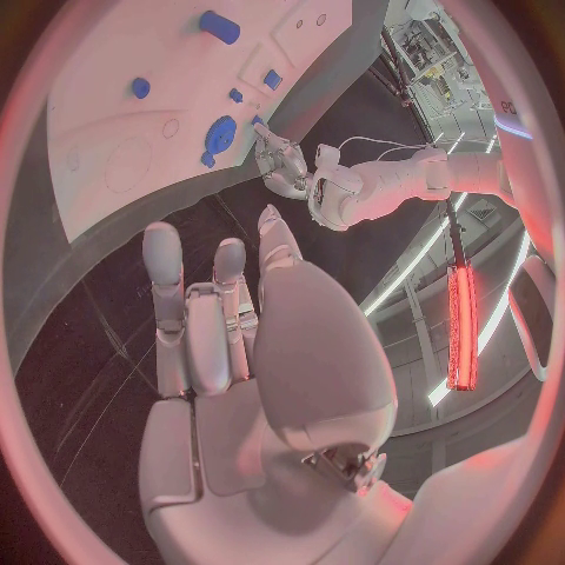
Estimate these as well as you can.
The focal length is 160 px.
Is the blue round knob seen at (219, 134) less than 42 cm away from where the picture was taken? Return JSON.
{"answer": true}

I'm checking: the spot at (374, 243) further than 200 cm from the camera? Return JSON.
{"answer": false}

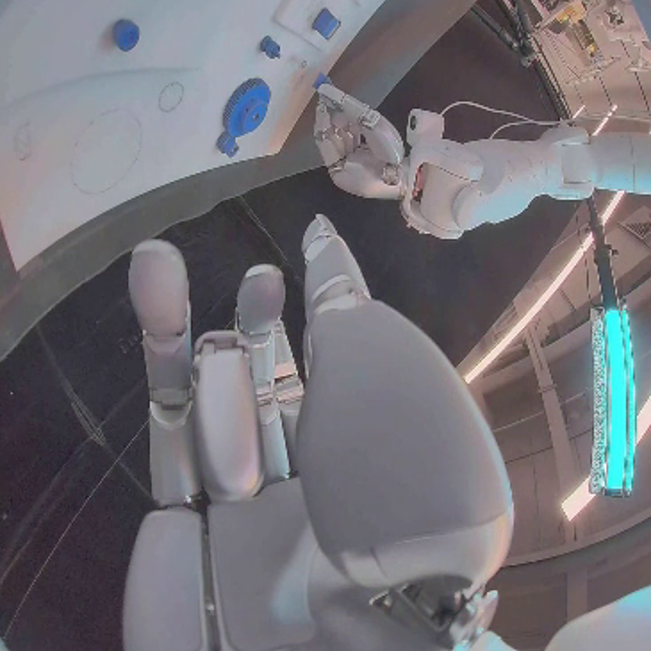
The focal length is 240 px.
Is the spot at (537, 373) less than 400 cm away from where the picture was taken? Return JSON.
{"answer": true}

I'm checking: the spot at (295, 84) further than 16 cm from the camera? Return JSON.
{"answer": true}

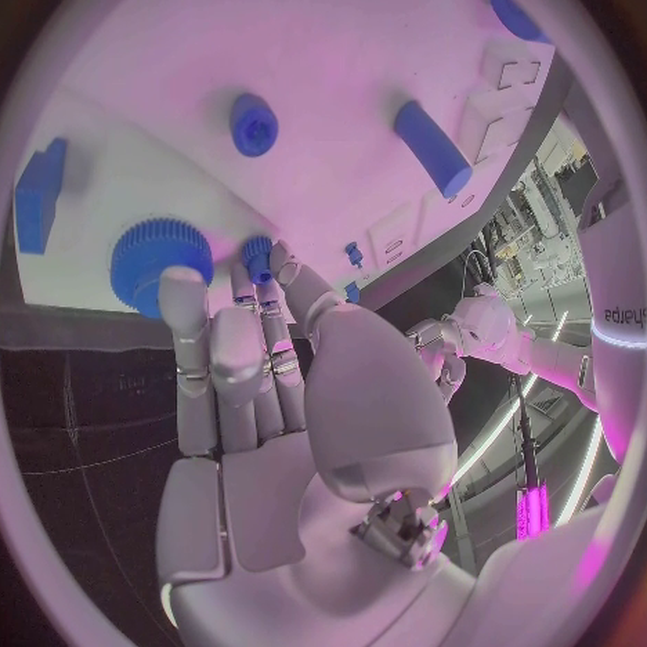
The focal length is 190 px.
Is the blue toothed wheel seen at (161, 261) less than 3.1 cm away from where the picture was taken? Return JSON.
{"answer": false}

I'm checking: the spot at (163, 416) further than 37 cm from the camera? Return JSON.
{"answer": true}

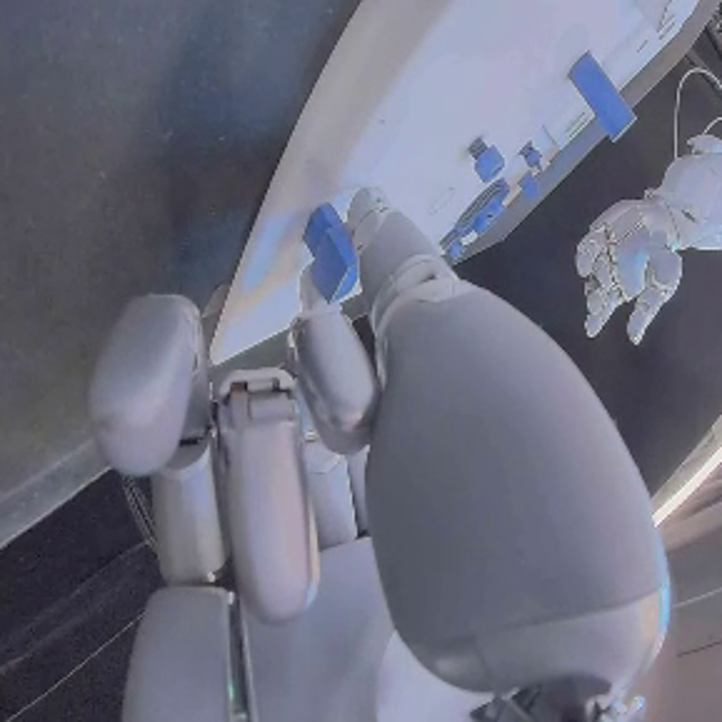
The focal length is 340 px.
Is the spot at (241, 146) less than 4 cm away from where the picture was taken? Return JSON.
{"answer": false}

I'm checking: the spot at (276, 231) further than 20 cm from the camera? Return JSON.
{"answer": false}

